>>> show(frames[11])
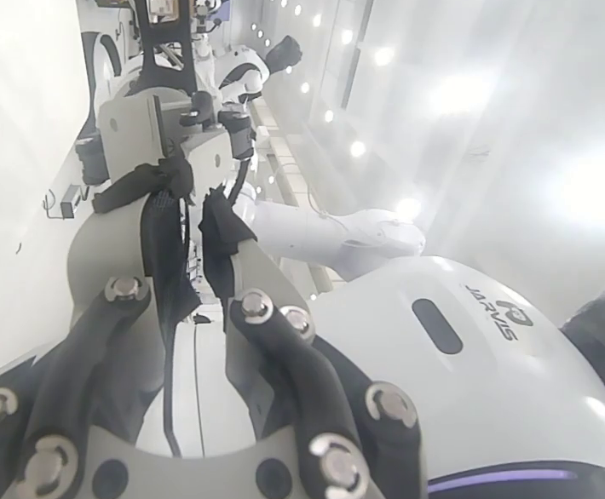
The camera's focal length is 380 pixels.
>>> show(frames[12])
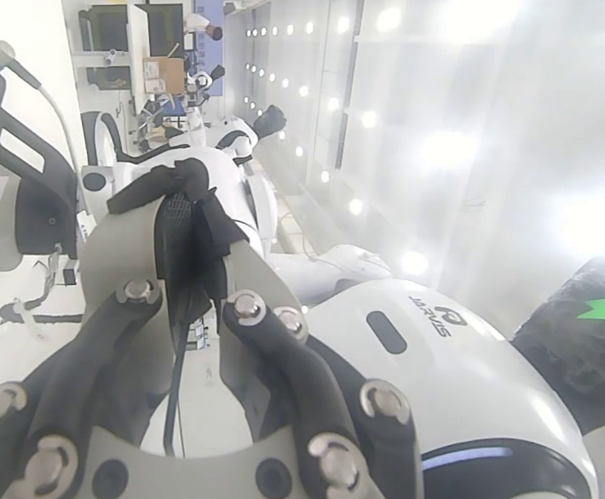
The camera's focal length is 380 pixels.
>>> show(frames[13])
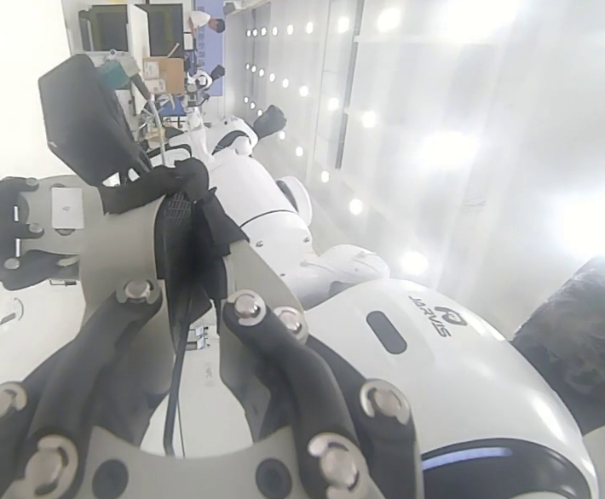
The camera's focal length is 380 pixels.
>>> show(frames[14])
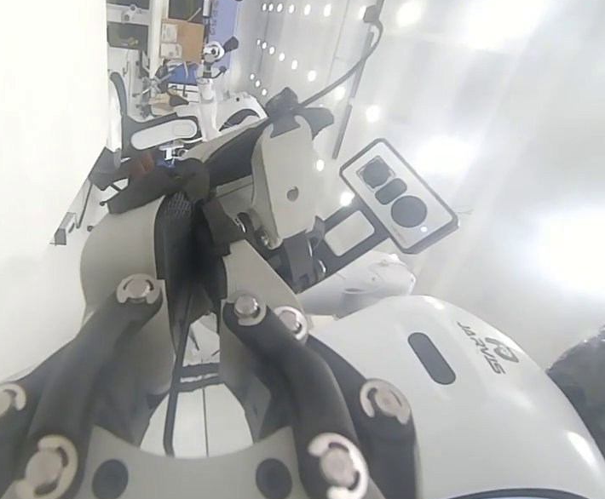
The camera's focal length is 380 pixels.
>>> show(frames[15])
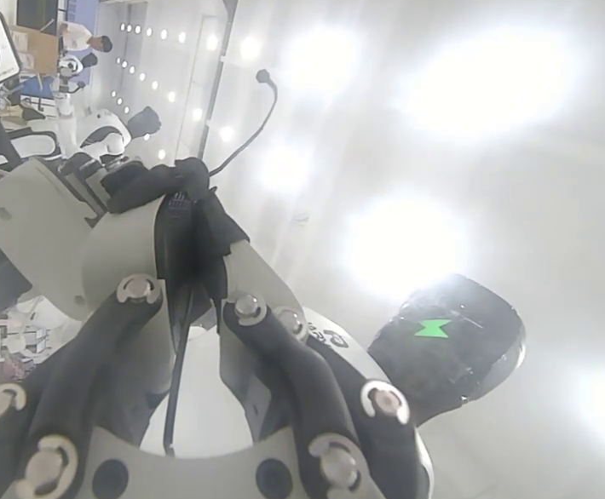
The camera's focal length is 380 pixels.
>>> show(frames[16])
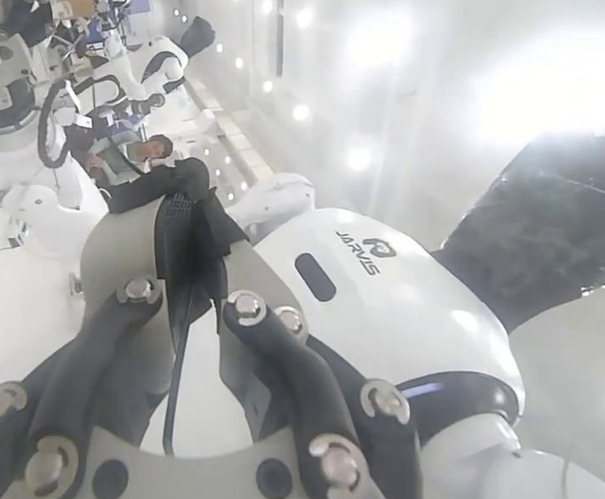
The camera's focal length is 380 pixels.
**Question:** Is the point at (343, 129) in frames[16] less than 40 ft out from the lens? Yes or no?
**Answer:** yes

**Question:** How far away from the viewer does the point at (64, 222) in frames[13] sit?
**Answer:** The point at (64, 222) in frames[13] sits 0.7 ft from the camera.

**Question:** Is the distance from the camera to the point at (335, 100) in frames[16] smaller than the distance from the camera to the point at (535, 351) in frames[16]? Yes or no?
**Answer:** no

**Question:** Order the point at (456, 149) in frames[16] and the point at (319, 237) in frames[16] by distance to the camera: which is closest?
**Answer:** Looking at the point at (456, 149) in frames[16] and the point at (319, 237) in frames[16], the camera sits closer to the point at (319, 237) in frames[16].

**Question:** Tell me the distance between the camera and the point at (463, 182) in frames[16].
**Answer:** The distance between the camera and the point at (463, 182) in frames[16] comes out to 15.3 ft.

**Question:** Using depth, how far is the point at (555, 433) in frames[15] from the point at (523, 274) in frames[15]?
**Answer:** The vector from the point at (555, 433) in frames[15] to the point at (523, 274) in frames[15] has a length of 4.2 ft.

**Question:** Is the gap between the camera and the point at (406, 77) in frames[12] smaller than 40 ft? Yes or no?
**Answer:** yes

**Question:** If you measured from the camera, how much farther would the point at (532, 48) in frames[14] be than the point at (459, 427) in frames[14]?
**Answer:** Relative to the point at (459, 427) in frames[14], the point at (532, 48) in frames[14] is further back by 12.8 ft.

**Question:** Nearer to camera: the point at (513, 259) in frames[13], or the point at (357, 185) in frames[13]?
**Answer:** Of the point at (357, 185) in frames[13] and the point at (513, 259) in frames[13], the one nearer the lens is the point at (513, 259) in frames[13].

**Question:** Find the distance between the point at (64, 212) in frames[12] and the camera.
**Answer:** Measured from the camera, the point at (64, 212) in frames[12] is 0.7 ft away.

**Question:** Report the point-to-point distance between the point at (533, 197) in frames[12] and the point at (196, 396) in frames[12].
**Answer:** As the crow flies, the point at (533, 197) in frames[12] to the point at (196, 396) in frames[12] is 15.2 ft.

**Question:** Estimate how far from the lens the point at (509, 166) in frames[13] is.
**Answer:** From where the picture was taken, the point at (509, 166) in frames[13] is about 15.0 ft away.

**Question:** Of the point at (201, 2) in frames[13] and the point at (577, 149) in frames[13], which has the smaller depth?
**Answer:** Of the point at (577, 149) in frames[13] and the point at (201, 2) in frames[13], the one nearer the lens is the point at (577, 149) in frames[13].

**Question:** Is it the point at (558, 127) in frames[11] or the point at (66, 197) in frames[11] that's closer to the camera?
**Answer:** Of the point at (558, 127) in frames[11] and the point at (66, 197) in frames[11], the one in front from the camera's view is the point at (66, 197) in frames[11].

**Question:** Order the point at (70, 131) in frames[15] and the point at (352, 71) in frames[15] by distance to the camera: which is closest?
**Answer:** Of the point at (70, 131) in frames[15] and the point at (352, 71) in frames[15], nearest the camera position is the point at (70, 131) in frames[15].

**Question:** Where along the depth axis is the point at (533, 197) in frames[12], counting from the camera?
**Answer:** Seen from the camera, the point at (533, 197) in frames[12] lies at a depth of 14.5 ft.

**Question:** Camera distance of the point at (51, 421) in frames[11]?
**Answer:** From the look of it, the point at (51, 421) in frames[11] is 0.2 ft from the camera.

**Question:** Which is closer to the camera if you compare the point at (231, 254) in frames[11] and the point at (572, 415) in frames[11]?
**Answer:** Of the point at (231, 254) in frames[11] and the point at (572, 415) in frames[11], the camera is closer to the point at (231, 254) in frames[11].

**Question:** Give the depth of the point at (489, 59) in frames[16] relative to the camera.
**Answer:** The point at (489, 59) in frames[16] appears at a camera distance of 13.2 ft.

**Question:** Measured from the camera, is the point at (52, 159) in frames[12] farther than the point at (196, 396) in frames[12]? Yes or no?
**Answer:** no

